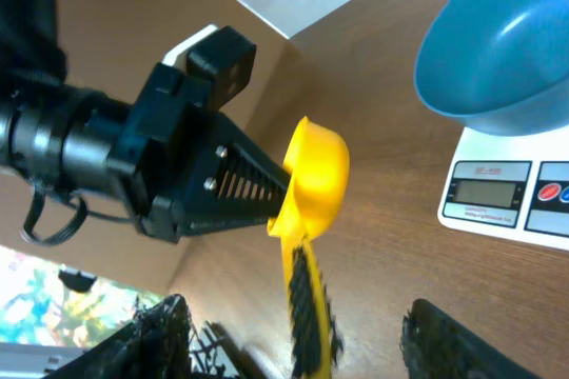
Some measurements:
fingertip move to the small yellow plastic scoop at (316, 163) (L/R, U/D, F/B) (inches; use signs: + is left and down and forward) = [-0.3, -0.5, 3.4]
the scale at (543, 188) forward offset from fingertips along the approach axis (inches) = 6.4
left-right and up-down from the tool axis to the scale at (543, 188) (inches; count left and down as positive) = [-7.1, 1.4]
